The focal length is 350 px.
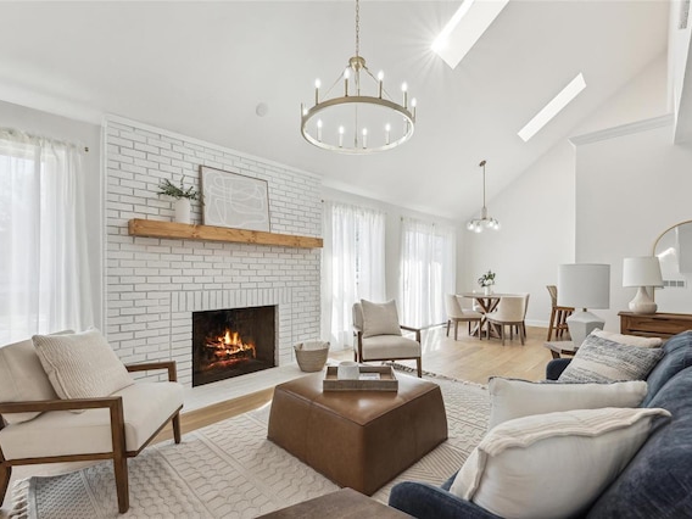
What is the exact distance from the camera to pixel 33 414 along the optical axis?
178cm

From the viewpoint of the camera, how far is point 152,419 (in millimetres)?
1924

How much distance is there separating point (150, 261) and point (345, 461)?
242 centimetres

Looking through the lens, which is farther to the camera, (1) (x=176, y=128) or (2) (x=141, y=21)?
(1) (x=176, y=128)

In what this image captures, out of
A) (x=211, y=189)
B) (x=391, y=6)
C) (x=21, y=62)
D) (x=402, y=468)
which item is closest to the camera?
(x=402, y=468)

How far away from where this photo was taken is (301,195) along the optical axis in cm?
451

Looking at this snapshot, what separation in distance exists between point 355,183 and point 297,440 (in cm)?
378

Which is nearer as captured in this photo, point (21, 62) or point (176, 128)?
point (21, 62)

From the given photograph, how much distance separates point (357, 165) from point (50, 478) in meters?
4.21

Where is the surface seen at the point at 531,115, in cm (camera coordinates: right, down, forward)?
(283, -220, 540)

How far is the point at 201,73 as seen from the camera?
9.75ft

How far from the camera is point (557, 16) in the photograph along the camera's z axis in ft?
12.6

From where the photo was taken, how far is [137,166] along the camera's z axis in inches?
122

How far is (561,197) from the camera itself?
678 centimetres

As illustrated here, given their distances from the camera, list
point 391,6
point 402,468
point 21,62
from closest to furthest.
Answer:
point 402,468
point 21,62
point 391,6

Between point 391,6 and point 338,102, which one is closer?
point 338,102

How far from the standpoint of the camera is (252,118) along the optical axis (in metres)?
3.56

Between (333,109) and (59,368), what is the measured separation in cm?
331

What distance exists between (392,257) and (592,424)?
5.28 meters

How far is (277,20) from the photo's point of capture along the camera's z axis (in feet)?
9.14

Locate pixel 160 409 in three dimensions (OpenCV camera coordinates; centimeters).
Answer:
(-106, 86, 201)

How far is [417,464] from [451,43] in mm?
4002

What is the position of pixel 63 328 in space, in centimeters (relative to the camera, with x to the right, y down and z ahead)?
(-220, 54, 273)
